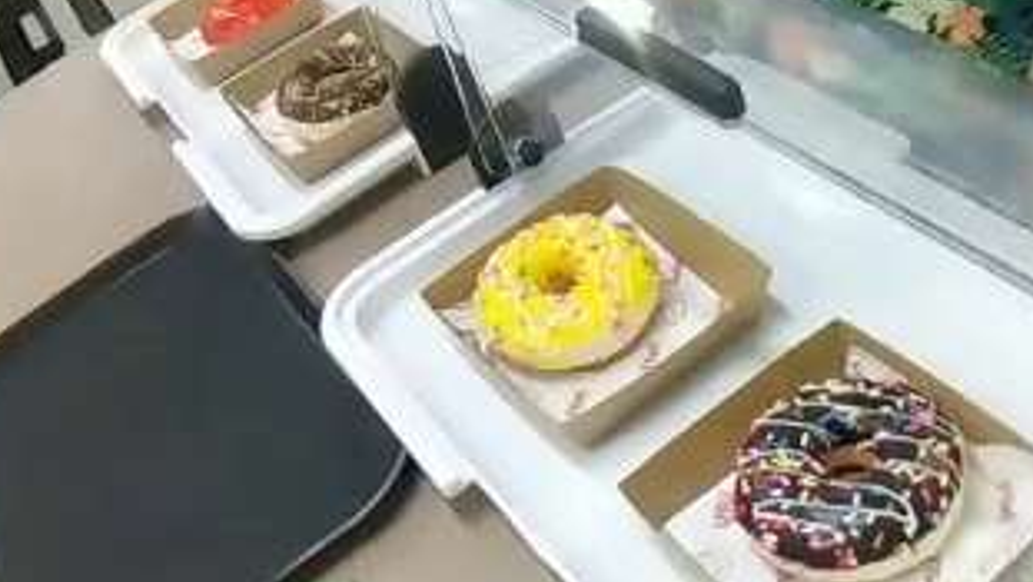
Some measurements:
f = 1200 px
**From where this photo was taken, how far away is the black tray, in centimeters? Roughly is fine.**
64

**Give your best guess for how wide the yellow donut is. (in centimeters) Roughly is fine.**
9

